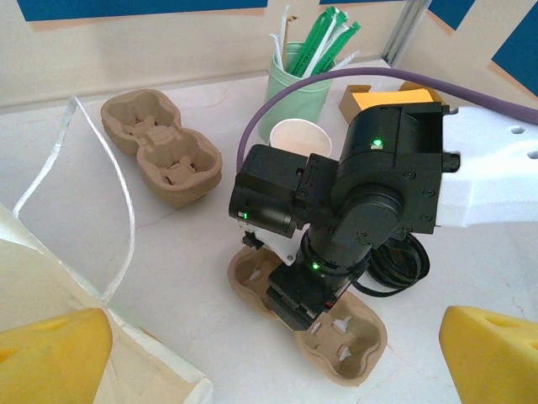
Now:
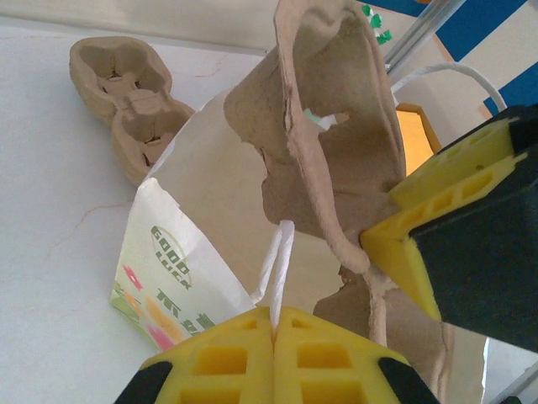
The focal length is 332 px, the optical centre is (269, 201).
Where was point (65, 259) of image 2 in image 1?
[119, 270]
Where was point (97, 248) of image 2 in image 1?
[142, 258]
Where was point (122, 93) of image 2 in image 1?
[143, 132]
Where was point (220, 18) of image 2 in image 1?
[219, 54]
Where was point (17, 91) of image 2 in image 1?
[71, 151]
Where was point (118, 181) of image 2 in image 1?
[152, 203]
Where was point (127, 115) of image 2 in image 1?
[148, 149]
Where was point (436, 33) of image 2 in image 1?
[429, 8]
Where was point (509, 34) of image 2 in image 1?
out of view
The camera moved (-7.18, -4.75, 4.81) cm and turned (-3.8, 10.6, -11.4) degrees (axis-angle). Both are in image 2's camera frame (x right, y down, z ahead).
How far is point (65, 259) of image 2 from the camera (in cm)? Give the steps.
Match in image 1: (119, 270)
Lens distortion: small
Without the rotation = (119, 270) rotated by (3.8, -10.6, 11.4) degrees = (29, 213)
Shift in y = 213 - 259 = -46 px
Pixels from centre = 213 - 201 = 12 px
Depth = (focal length * move down - pixels from centre * move ahead) / shift = (332 * (-4.75) - 12 * 4.81) / (-46) = (-1577 - 57.72) / (-46) = -1634.72 / (-46) = 35.5 cm
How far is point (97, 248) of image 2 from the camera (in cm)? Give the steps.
Match in image 1: (142, 258)
Lens distortion: small
Without the rotation = (142, 258) rotated by (3.8, -10.6, 11.4) degrees = (59, 205)
Shift in y = 205 - 248 = -43 px
Pixels from centre = 205 - 201 = 4 px
Depth = (focal length * move down - pixels from centre * move ahead) / shift = (332 * (-4.75) - 4 * 4.81) / (-43) = (-1577 - 19.24) / (-43) = -1596.24 / (-43) = 37.1 cm
